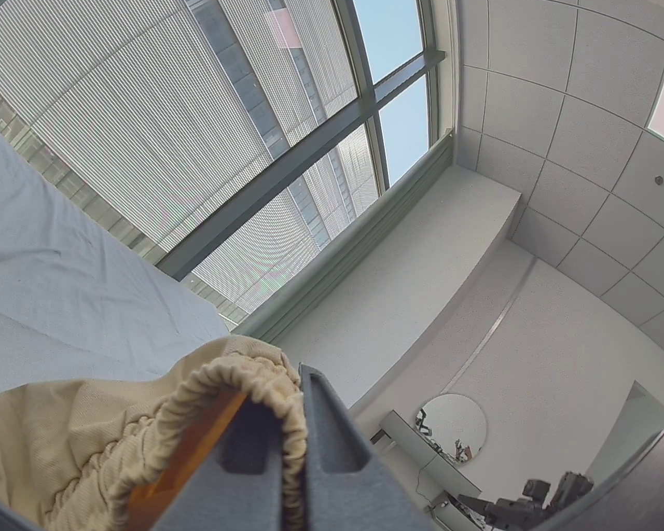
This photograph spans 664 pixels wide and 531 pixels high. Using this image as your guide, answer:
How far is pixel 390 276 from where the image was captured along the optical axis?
2.256 m

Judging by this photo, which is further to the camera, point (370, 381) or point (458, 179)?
point (458, 179)

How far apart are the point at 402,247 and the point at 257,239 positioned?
1301 millimetres

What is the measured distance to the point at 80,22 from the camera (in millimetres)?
429

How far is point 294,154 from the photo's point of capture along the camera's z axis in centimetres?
146.0

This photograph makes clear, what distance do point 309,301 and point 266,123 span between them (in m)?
1.340

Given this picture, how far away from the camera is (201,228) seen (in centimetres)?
132.9

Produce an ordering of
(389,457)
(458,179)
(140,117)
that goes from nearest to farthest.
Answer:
(140,117), (389,457), (458,179)

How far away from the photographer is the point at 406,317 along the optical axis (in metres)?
2.082

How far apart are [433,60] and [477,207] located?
1339 millimetres

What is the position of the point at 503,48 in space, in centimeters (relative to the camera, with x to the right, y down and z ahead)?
(127.8, -143.6, 137.3)

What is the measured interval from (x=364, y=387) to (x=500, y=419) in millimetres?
1465

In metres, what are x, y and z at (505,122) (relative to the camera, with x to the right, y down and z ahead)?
(1.466, -1.107, 1.854)

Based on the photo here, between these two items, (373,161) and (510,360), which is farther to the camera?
(510,360)

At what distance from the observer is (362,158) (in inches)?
77.26

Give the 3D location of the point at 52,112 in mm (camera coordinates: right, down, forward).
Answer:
(-988, -525, 537)

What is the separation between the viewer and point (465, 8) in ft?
4.259

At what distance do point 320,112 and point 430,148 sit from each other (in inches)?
52.45

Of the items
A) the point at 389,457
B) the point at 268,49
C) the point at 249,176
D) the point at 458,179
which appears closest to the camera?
the point at 268,49

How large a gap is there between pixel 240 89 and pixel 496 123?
81.06 inches

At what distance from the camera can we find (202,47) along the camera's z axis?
81.5 cm

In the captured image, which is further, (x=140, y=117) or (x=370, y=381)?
(x=370, y=381)

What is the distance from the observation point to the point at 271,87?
1.161 meters
